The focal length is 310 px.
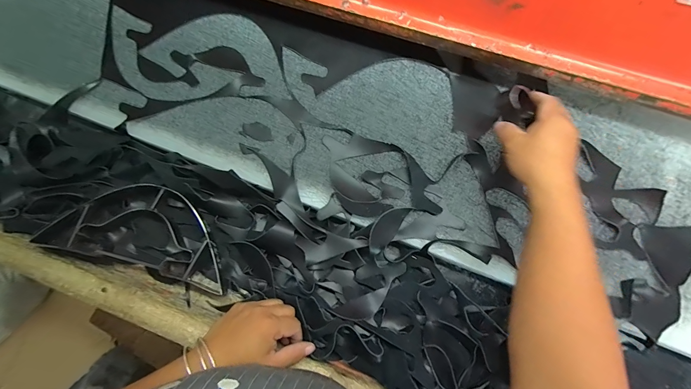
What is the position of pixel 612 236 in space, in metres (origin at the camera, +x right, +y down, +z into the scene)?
(0.359, 0.057, 0.421)

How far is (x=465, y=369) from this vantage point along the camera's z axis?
1.316 feet

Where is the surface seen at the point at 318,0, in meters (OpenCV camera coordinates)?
(-0.040, -0.282, 0.456)

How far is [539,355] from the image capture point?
0.289 metres

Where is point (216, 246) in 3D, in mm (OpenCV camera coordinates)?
(-186, 76, 454)

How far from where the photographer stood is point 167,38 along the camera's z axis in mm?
522

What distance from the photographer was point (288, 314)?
39.9 centimetres

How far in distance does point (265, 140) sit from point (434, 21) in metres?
0.293

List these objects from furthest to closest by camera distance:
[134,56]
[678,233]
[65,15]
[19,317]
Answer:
1. [19,317]
2. [65,15]
3. [134,56]
4. [678,233]

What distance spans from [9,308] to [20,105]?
110.4 centimetres

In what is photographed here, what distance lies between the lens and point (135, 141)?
48.2 centimetres

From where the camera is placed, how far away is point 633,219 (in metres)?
0.428

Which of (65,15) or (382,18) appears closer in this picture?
(382,18)

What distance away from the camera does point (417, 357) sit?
38.5 cm

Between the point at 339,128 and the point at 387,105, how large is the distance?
83 millimetres

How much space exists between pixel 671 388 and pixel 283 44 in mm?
732

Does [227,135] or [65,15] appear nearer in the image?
[227,135]

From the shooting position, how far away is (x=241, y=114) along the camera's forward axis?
1.596 ft

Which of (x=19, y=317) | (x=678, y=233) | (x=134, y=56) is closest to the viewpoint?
(x=678, y=233)

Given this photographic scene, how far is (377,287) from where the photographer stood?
438 mm

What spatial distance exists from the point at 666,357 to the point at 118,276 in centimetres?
75.9

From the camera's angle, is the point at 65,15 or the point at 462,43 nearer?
the point at 462,43

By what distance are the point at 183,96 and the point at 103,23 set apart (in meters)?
0.220
